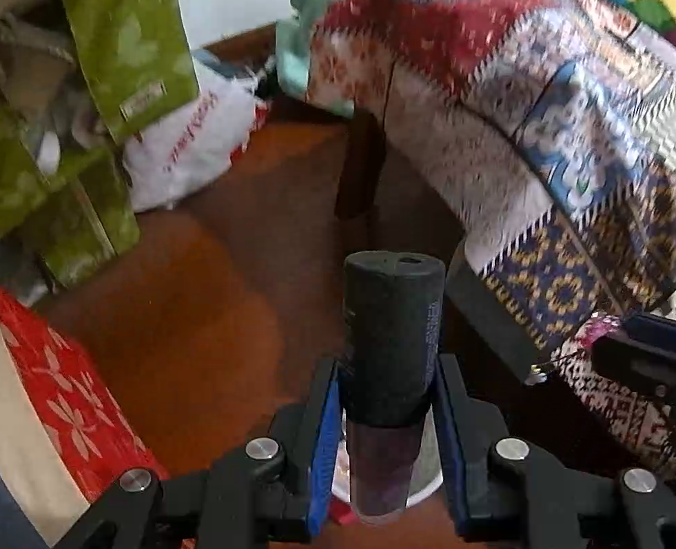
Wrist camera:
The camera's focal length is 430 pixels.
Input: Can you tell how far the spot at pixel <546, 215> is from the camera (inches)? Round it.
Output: around 14 in
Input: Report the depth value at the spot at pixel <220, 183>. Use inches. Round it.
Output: around 33 in
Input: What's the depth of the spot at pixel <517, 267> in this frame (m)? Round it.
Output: around 0.38 m
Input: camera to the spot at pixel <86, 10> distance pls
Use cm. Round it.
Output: around 29 cm
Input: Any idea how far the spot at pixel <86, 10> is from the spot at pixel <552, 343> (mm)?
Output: around 579 mm
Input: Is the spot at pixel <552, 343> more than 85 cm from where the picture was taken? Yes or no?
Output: no
